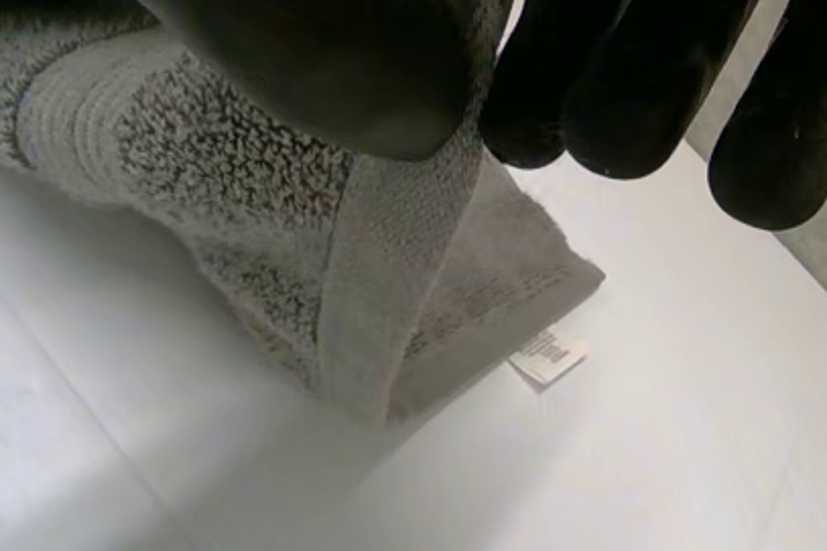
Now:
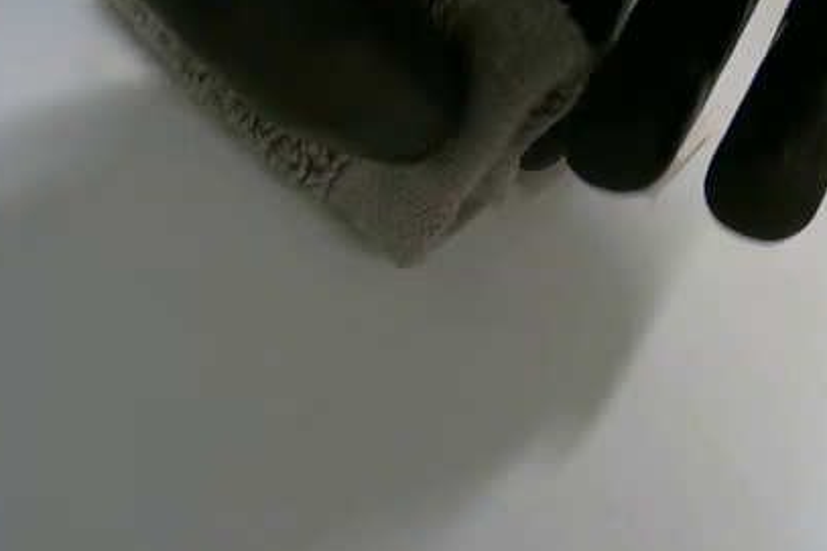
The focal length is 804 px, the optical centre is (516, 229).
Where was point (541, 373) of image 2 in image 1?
out of view
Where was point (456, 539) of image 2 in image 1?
out of view
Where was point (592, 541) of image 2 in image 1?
out of view
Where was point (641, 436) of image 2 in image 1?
out of view
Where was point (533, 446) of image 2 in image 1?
out of view
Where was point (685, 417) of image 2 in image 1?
out of view
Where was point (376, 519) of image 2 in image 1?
out of view
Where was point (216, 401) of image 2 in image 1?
out of view
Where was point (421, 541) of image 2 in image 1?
out of view
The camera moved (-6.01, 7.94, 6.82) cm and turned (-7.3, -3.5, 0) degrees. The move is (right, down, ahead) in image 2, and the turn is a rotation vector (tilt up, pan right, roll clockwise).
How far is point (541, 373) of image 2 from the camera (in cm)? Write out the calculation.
In image 1: out of view, so can't triangulate
Estimated depth ≈ 14.7 cm
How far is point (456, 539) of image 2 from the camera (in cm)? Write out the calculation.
In image 1: out of view, so can't triangulate
Estimated depth ≈ 12.1 cm
